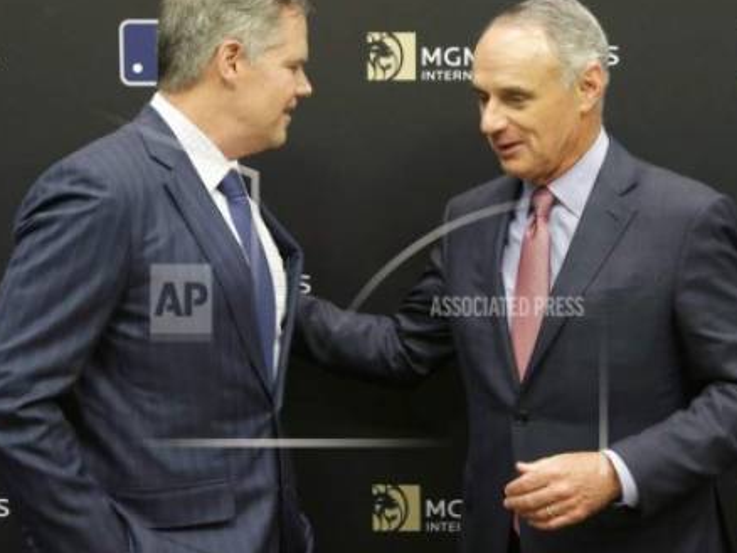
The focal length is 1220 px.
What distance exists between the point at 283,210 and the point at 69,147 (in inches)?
17.0

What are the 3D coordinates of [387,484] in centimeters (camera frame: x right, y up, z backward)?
(4, -42, -248)

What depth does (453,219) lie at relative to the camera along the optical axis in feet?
7.04

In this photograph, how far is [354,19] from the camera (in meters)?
2.34

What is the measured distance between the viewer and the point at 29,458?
64.9 inches

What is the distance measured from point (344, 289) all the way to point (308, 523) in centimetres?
46

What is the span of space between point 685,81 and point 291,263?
2.76 ft

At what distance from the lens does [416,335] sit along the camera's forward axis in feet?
7.31

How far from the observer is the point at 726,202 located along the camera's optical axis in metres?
1.87

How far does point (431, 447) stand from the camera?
8.05 ft

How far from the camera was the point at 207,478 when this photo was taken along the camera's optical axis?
1.79 m

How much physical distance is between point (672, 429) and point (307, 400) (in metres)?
0.84

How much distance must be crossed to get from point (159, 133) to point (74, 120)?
639mm

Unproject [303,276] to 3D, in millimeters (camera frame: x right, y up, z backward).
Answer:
(-128, 0, -2419)

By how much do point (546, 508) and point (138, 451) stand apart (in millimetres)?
600

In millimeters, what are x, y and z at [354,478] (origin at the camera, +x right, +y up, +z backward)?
(-29, -410, -2481)

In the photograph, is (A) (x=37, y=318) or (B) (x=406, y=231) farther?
(B) (x=406, y=231)

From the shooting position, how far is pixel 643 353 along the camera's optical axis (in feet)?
6.16

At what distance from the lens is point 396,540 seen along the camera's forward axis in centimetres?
249

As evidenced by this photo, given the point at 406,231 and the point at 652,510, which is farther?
the point at 406,231

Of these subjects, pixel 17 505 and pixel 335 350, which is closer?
pixel 17 505
